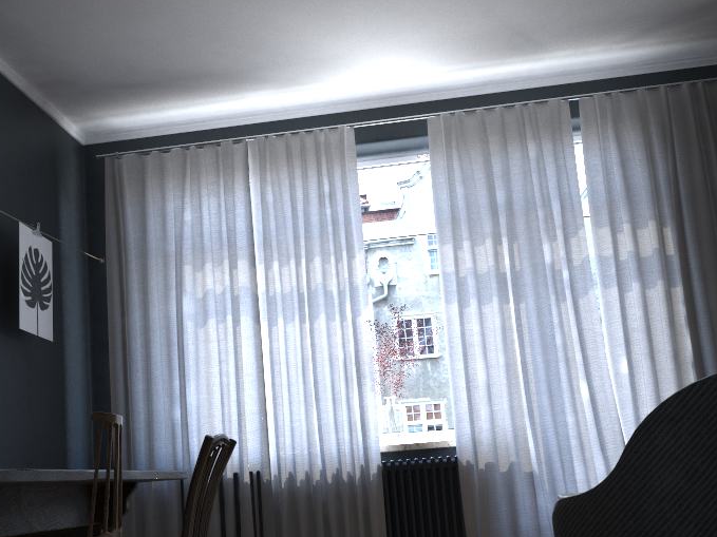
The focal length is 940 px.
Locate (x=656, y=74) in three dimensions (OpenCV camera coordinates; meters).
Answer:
(1.80, -1.17, 5.85)

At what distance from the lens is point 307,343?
5.49m

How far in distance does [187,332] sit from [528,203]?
7.13 feet

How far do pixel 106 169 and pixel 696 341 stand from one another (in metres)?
3.65

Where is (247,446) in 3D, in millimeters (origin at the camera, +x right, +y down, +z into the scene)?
(-655, 1054, 5459)

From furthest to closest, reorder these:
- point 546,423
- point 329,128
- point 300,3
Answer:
point 329,128 > point 546,423 > point 300,3

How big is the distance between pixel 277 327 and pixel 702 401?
3.84 meters

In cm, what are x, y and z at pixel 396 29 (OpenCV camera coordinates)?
(20, -127, 510)

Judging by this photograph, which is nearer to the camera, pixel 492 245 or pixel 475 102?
pixel 492 245

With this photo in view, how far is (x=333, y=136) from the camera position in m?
5.79

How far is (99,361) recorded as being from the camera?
581 cm

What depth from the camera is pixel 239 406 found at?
5457 mm

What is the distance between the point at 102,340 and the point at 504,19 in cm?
306

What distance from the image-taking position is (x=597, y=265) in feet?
17.9

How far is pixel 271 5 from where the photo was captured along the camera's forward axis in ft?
15.5

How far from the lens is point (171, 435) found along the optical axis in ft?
18.0

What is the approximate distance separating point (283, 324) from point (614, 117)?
2287mm

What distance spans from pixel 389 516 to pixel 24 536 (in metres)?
2.58

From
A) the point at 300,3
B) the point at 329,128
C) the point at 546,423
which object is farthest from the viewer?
the point at 329,128

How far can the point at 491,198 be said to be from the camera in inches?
219

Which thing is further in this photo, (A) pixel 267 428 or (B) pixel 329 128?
(B) pixel 329 128

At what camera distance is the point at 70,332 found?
5558 millimetres

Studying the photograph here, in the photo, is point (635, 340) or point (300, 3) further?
point (635, 340)
